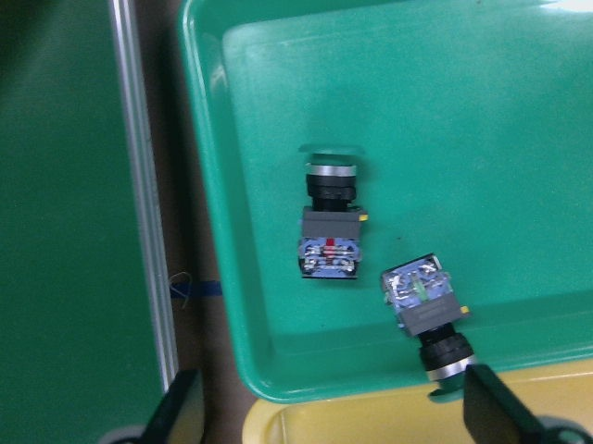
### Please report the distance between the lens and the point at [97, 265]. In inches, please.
8.2 in or so.

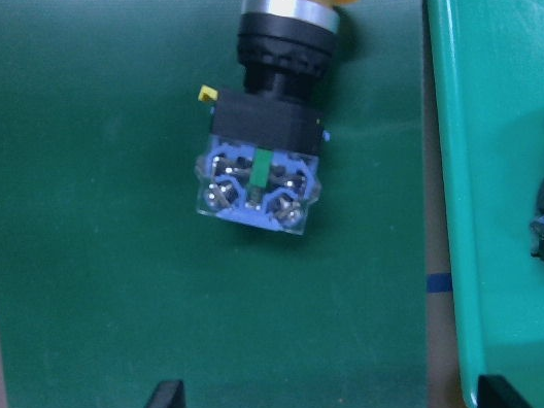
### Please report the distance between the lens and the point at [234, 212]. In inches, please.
5.7 in or so.

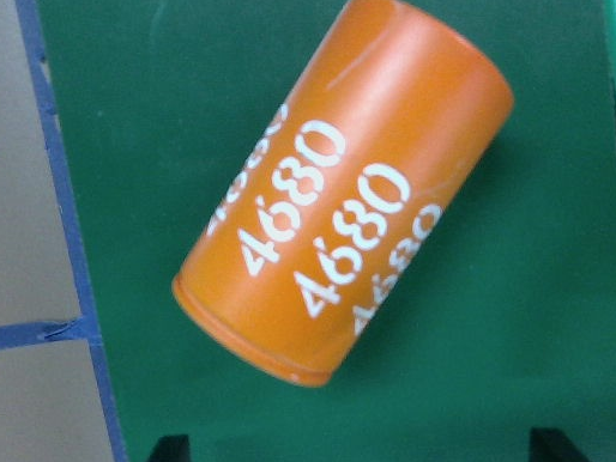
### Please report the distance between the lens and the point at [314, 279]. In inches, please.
4.5 in or so.

